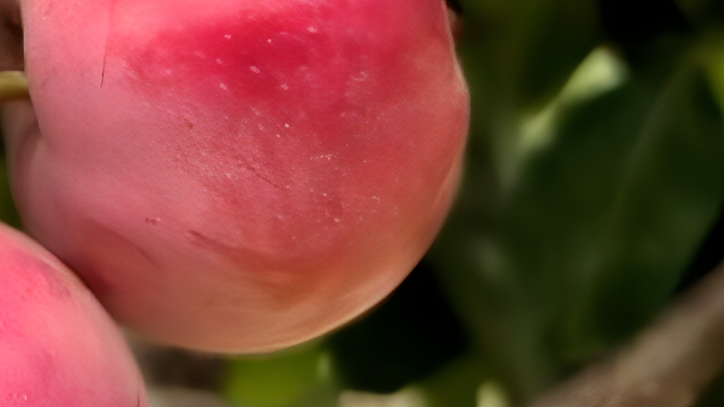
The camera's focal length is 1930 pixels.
Depth of the surface at 76,174 from the viewer?
26.9 centimetres from the camera.
Depth of the surface at 513,207 from the viewer?
35.3 centimetres from the camera.
Depth of the green leaf at pixel 588,222 from the viewer?
34.8 centimetres from the camera.
Depth of the surface at 53,3 from the viewer?
26.6 centimetres from the camera.
Depth of the surface at 475,207 from the viewer?
35.1 centimetres from the camera.
Tell me the distance between the green leaf at pixel 588,222 and the surface at 513,207.
1.4 centimetres or so.
what is distance between the surface at 53,3 and the surface at 76,174
I'd say 2.4 centimetres.
